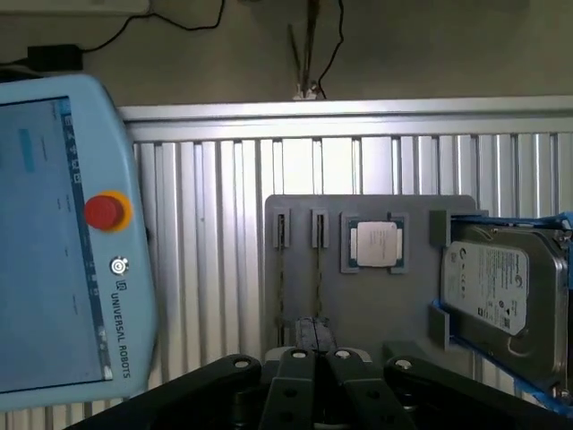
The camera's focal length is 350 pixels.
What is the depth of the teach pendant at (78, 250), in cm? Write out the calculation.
Actual size ≈ 29.7 cm
Edges: (78, 74), (78, 401)
Size in the image = 401 - 74 = 327 px
Distance from the camera = focal length * actual size / size in the image = 350 * 29.7 / 327 = 31.8 cm
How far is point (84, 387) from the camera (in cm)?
32.3
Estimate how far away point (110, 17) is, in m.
1.23
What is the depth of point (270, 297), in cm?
34.9
